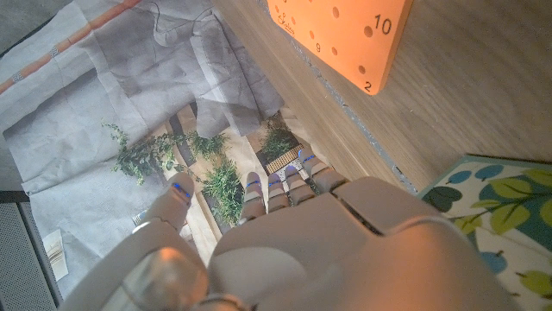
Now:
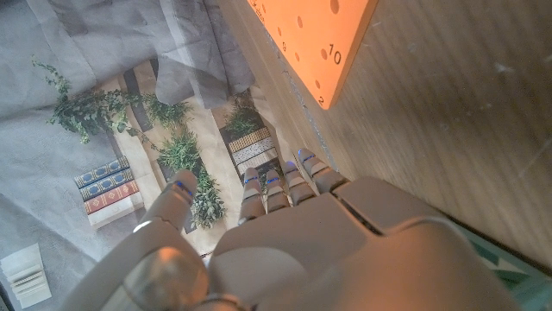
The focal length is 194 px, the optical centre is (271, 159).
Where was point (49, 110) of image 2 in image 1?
[113, 160]
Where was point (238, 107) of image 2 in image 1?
[271, 129]
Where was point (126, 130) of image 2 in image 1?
[173, 167]
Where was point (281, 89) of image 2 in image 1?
[315, 98]
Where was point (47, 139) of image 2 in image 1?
[111, 185]
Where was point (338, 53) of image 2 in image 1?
[387, 20]
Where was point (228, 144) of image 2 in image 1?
[266, 166]
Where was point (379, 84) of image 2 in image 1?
[444, 35]
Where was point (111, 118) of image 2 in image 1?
[161, 159]
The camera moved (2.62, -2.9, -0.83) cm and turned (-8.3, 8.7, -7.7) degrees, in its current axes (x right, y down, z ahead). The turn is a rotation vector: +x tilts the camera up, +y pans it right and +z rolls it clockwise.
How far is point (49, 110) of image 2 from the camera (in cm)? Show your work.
In image 1: (113, 160)
Lens distortion: small
With the camera's turn undone = (113, 160) rotated by (8.3, -8.7, 7.7) degrees = (56, 102)
Shift in y = 102 - 110 = -8 px, too small to triangulate
Depth ≈ 50.5 cm
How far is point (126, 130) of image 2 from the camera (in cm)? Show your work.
In image 1: (173, 167)
Lens distortion: small
With the camera's turn undone = (173, 167) rotated by (8.3, -8.7, 7.7) degrees = (133, 121)
Shift in y = 121 - 130 = -9 px, too small to triangulate
Depth ≈ 51.3 cm
